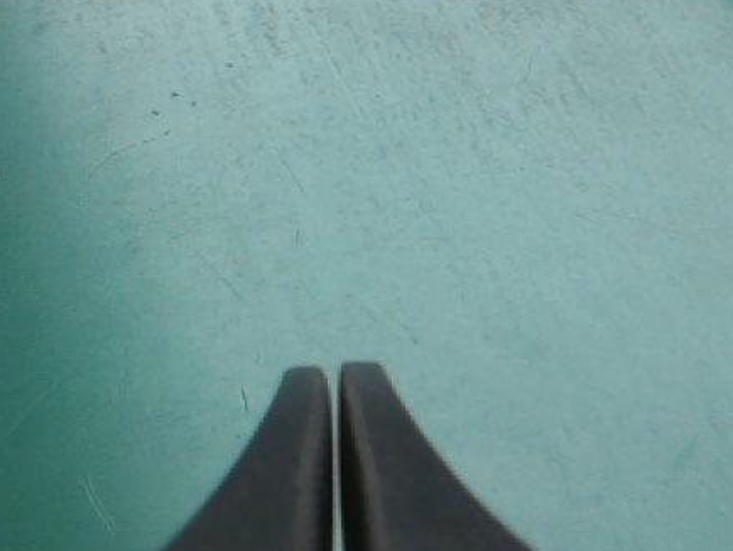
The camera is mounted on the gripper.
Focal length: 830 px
**Question:** Depth estimate for pixel (244, 271), please.
[A] 59.1 centimeters [B] 31.6 centimeters
**Answer:** B

**Question:** is pixel (105, 469) behind pixel (86, 252) depth-wise
[A] No [B] Yes
**Answer:** A

**Question:** Measure how far pixel (10, 56) and pixel (39, 279) are from each other.
[A] 8.2 centimeters [B] 12.4 centimeters
**Answer:** B

**Question:** Depth reading at pixel (39, 279)?
[A] 30.9 centimeters [B] 15.4 centimeters
**Answer:** A

